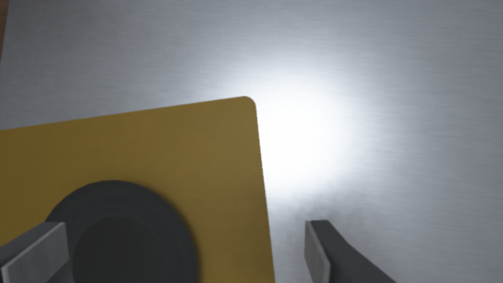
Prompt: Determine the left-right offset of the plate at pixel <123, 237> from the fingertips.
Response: 13.4 cm left

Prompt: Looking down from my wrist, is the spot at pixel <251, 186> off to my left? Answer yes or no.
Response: no

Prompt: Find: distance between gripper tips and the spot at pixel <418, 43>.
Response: 36.2 cm

